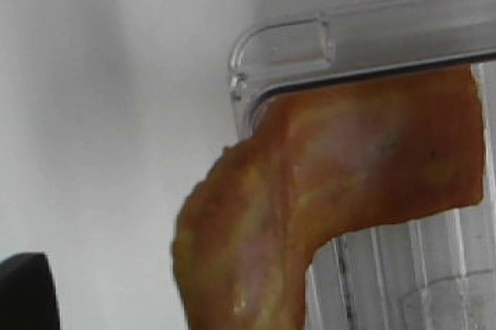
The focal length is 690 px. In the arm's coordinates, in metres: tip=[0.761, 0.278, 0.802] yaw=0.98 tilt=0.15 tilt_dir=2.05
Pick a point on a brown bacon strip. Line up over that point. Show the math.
Brown bacon strip: at (353, 155)
Where the gripper would land: (313, 189)
Offset right in the picture ≈ 0.011 m
Offset up in the picture ≈ 0.006 m
Picture right, in the arm's axes = (cos(yaw), sin(yaw)) = (cos(0.98), sin(0.98)) = (0.557, 0.830)
Picture up, in the arm's axes = (-sin(yaw), cos(yaw)) = (-0.830, 0.557)
Move = offset right * picture right + offset up * picture up = 0.011 * (0.557, 0.830) + 0.006 * (-0.830, 0.557) = (0.001, 0.012) m
Goal = tip + move = (0.761, 0.278) + (0.001, 0.012) = (0.762, 0.290) m
Distance to move = sqrt(0.001^2 + 0.012^2) = 0.012 m
Lined up already (within 0.02 m)? 0.012 < 0.02, so yes
